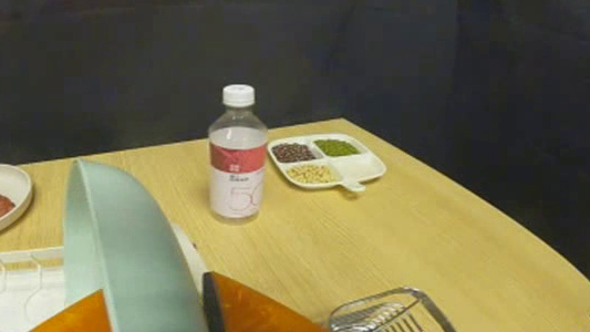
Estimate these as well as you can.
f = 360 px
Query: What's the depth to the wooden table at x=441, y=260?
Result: 38.8 centimetres
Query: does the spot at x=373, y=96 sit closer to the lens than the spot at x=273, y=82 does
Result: no
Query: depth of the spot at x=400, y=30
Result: 74.6 centimetres
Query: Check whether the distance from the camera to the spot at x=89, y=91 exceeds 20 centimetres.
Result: yes
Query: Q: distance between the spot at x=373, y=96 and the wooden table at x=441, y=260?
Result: 50.9 centimetres
